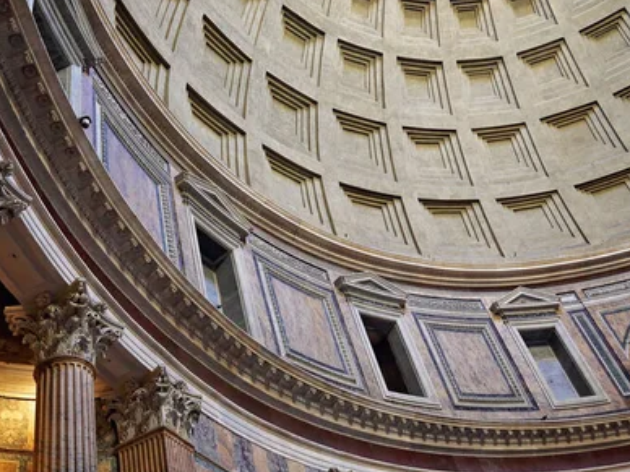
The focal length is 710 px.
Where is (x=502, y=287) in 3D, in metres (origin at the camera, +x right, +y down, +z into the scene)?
(5.37, 1.50, 20.68)

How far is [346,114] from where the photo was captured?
2237cm

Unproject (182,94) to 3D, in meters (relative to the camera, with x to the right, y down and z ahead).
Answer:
(-3.11, -3.31, 16.56)

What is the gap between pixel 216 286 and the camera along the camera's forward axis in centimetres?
1432

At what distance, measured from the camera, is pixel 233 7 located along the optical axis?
65.7 ft

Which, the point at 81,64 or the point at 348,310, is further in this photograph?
the point at 348,310

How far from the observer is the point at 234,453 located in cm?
1074

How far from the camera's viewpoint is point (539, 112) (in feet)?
80.5

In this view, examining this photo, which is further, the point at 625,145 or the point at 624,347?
the point at 625,145

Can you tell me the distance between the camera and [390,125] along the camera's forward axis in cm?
2315

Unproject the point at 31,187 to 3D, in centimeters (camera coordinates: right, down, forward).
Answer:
(-329, -57, 808)

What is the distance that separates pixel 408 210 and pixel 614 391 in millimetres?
7582

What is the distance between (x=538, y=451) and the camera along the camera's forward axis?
15.9 metres

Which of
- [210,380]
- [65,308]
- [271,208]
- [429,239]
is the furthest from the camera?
[429,239]

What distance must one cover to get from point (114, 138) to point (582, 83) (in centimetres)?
1791

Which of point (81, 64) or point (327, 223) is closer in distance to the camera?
point (81, 64)

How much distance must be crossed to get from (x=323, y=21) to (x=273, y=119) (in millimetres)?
4680

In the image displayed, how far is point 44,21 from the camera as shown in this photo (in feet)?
36.7

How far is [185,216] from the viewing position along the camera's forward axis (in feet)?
45.4

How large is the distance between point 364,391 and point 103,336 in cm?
783

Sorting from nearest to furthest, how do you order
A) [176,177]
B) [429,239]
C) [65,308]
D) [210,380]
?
[65,308] < [210,380] < [176,177] < [429,239]

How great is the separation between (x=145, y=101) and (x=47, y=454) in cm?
876

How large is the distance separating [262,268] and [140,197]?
3986 millimetres
